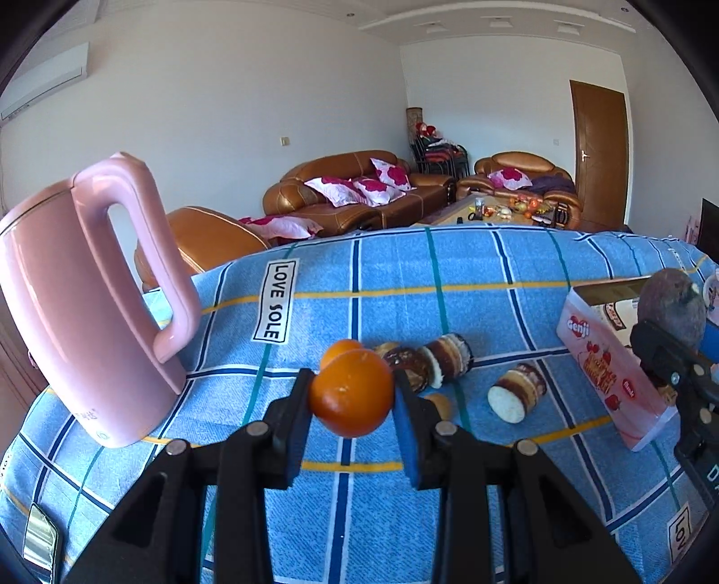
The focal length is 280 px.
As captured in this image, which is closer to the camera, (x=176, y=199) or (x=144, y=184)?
(x=144, y=184)

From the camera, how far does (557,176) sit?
239.7 centimetres

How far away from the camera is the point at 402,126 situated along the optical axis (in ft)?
11.602

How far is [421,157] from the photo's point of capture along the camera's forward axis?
11.371ft

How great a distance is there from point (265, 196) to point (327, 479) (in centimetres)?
250.5

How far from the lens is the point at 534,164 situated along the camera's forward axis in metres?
2.653

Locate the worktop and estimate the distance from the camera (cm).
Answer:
[494,269], 25.7 cm

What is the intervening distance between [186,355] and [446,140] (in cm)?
424.9

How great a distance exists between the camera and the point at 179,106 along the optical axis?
1384mm

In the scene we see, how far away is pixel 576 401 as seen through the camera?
14.8 cm

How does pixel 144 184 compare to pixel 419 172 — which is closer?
pixel 144 184

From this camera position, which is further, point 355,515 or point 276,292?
point 276,292

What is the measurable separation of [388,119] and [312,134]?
1.531 metres

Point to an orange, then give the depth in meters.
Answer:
(351, 393), 0.097 meters

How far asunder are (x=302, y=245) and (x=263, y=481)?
0.923 feet

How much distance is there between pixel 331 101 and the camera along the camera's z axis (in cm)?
248.5

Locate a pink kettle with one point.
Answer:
(90,306)

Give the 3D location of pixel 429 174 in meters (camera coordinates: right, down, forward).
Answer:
(1.009, -1.724, 3.167)

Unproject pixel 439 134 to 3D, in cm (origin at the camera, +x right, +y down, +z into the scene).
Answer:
(137.5, -271.1, 353.1)

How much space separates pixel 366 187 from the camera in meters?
2.326
